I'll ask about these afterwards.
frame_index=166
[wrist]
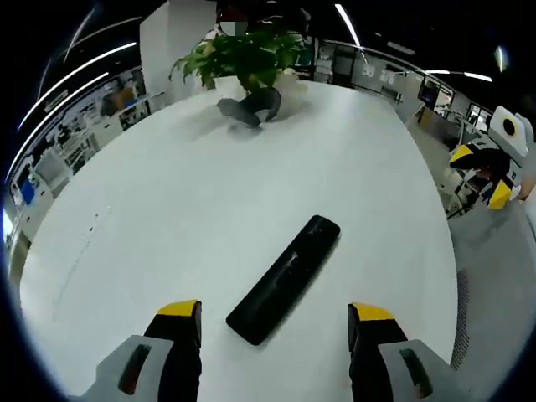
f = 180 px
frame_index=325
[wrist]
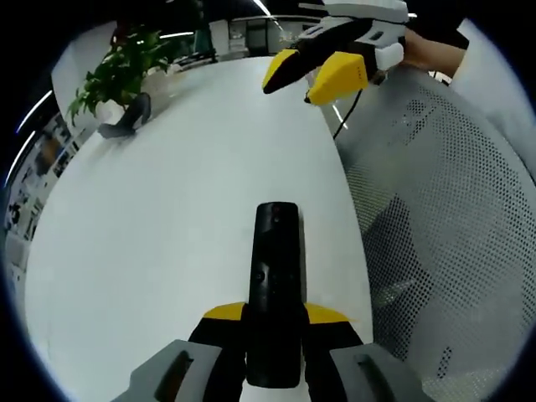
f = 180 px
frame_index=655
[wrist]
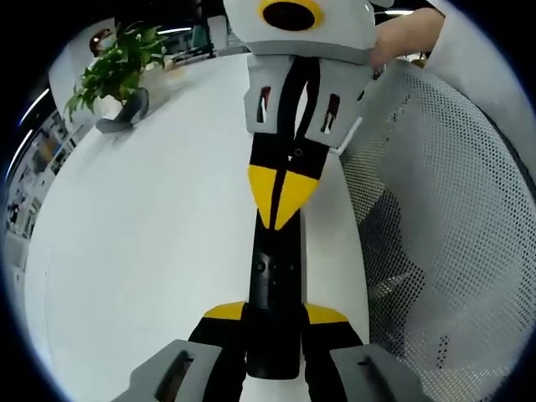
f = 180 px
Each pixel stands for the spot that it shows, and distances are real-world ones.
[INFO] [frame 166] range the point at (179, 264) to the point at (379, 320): 190 millimetres
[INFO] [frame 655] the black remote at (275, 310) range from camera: 101 millimetres
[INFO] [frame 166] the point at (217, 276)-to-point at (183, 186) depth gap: 84 millimetres
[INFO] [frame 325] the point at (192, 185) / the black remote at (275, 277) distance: 150 millimetres
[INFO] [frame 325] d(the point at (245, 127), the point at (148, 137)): 228 millimetres
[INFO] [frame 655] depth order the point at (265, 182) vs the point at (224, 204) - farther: the point at (224, 204)
